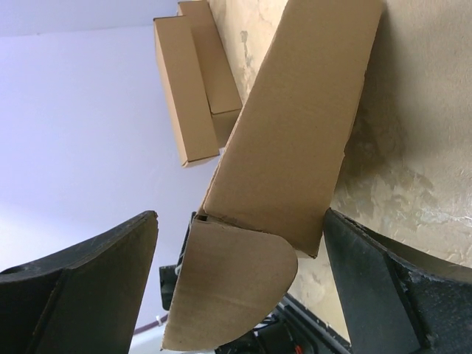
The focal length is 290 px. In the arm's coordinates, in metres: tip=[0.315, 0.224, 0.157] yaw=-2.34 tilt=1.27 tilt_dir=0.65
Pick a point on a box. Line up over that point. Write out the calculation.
Box: pixel (261, 213)
Where the gripper would land: (452, 166)
Gap right in the picture ≈ 0.008 m (measured parallel to the ground, though from here the point appears left of the landing spot)
Gap up in the picture ≈ 0.009 m (measured parallel to the ground, though from here the point appears below the landing spot)
Picture right, in the arm's axes = (cos(yaw), sin(yaw)) = (cos(-2.34), sin(-2.34)) = (-0.696, -0.718)
Picture up, in the arm's axes = (-sin(yaw), cos(yaw)) = (0.718, -0.696)
Move = gap right × picture right + gap up × picture up = 0.008 × (-0.696, -0.718) + 0.009 × (0.718, -0.696) = (0.001, -0.012) m
New position = tip + move = (0.315, 0.224) + (0.001, -0.012) = (0.316, 0.212) m
Length of the move = √(0.001² + (-0.012)²) = 0.012 m
Already lined up (within 0.02 m)? 0.012 < 0.02, so yes
